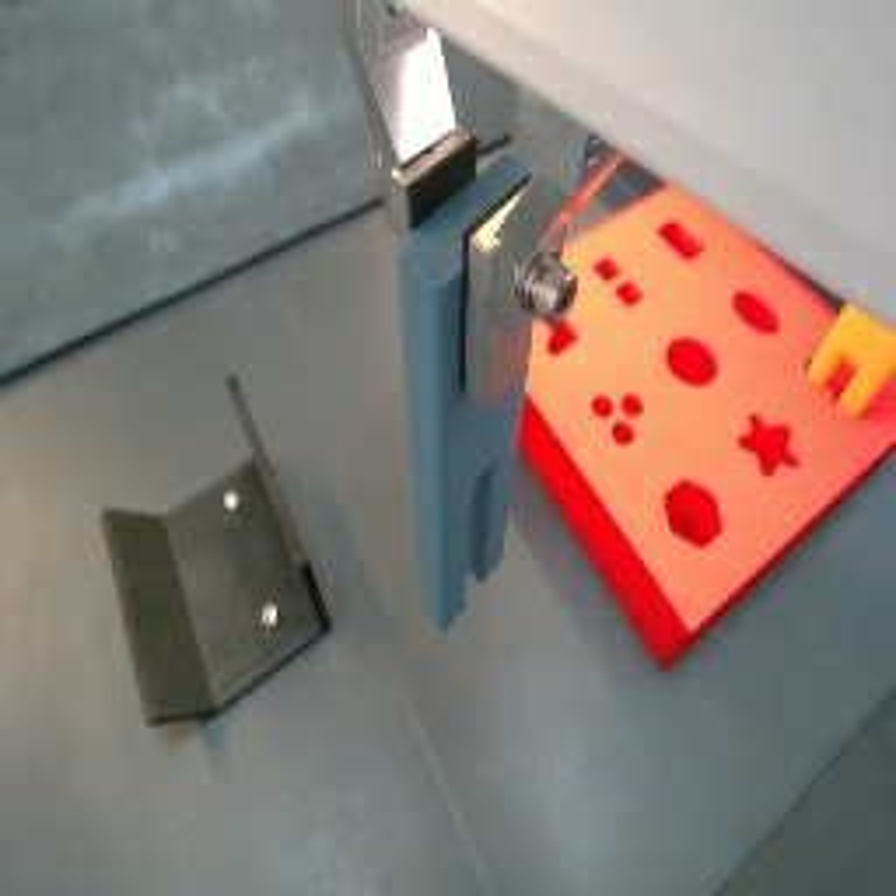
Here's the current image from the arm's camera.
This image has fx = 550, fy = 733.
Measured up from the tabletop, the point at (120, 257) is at 0.031 m.
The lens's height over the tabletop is 0.341 m.
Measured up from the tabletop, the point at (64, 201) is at 0.063 m.
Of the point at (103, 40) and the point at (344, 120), the point at (344, 120) is lower.
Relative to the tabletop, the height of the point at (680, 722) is 0.000 m.
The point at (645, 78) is 0.307 m above the tabletop.
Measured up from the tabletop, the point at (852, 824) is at 0.024 m.
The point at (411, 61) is 0.278 m above the tabletop.
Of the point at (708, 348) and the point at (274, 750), the point at (708, 348) is higher.
